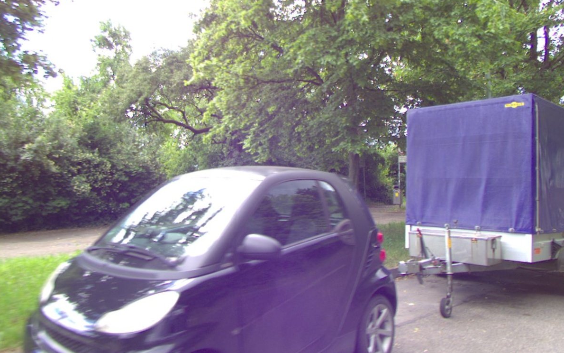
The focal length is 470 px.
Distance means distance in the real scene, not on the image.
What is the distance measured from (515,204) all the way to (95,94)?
18.5 meters

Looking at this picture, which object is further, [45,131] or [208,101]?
[45,131]

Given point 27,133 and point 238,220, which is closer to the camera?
point 238,220

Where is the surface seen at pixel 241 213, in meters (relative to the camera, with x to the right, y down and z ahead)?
(-0.38, 0.33, 4.30)

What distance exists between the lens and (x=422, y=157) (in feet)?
21.7

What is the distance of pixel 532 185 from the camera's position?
565cm

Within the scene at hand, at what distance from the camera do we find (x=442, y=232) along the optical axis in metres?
5.91

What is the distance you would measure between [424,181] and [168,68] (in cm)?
1332

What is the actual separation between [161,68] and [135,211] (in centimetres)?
1574

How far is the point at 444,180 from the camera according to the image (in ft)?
20.9

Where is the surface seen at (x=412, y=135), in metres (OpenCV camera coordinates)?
(1.78, -0.54, 6.73)

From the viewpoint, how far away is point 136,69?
18817mm

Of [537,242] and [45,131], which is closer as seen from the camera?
[537,242]

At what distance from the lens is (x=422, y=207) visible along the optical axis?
659 centimetres

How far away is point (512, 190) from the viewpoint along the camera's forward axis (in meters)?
5.80

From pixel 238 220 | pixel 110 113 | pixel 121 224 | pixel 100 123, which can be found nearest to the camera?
pixel 121 224

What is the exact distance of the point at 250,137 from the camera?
1241 cm

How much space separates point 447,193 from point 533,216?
1.01 metres

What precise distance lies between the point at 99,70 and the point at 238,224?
79.5 feet

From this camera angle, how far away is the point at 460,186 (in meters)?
6.22

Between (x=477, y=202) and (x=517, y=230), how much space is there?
1.77 ft

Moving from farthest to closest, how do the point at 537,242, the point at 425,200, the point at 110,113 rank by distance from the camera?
the point at 110,113 → the point at 425,200 → the point at 537,242

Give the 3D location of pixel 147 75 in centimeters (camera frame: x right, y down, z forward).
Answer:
(-522, -377, 1768)
